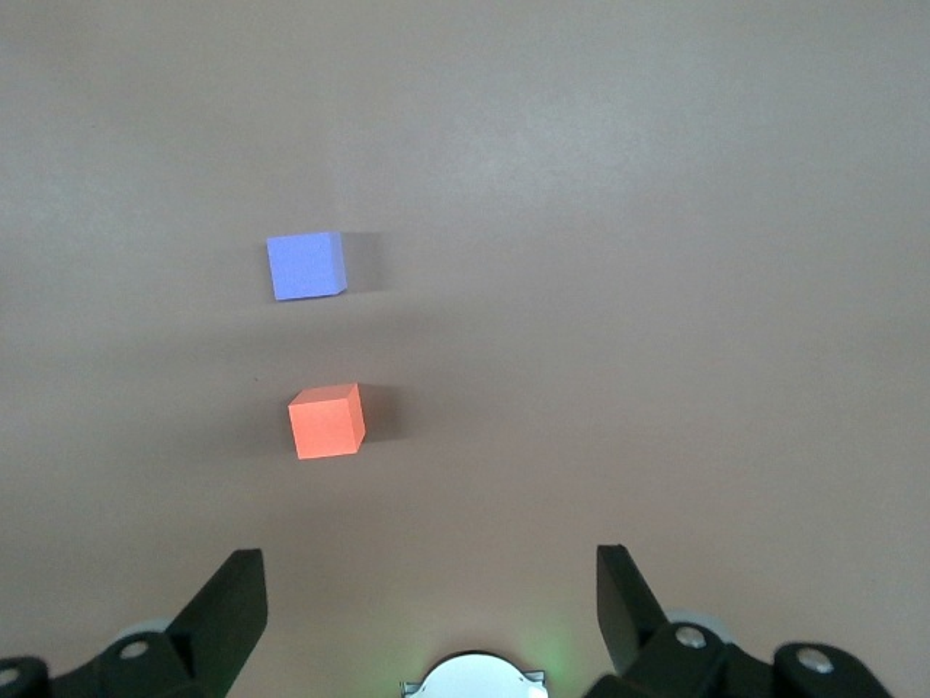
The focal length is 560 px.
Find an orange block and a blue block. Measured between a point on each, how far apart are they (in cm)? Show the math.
Orange block: pixel (327, 422), depth ≈ 57.4 cm
Blue block: pixel (308, 265), depth ≈ 54.0 cm
Gap across the image ≈ 15.5 cm
Depth gap = 57.4 - 54.0 = 3.4 cm
Straight-line distance = sqrt(gap across the image^2 + depth gap^2) = sqrt(15.5^2 + 3.4^2) = 15.9 cm
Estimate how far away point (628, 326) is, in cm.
61.6
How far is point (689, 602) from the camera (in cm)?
69.8
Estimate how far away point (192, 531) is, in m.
0.67
